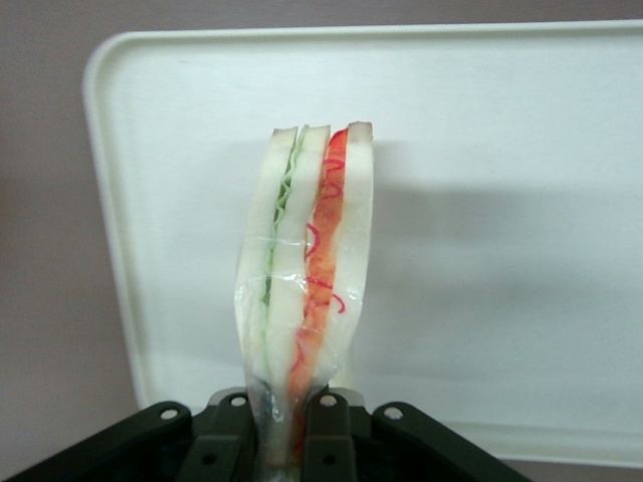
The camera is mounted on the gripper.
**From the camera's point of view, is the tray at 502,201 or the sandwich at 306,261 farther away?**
tray

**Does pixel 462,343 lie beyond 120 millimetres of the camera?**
Yes

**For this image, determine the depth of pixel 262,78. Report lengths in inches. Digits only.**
8.5

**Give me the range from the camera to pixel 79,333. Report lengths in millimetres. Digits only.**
280

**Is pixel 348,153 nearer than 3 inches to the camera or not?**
No

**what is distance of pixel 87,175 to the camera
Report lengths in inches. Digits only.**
9.6

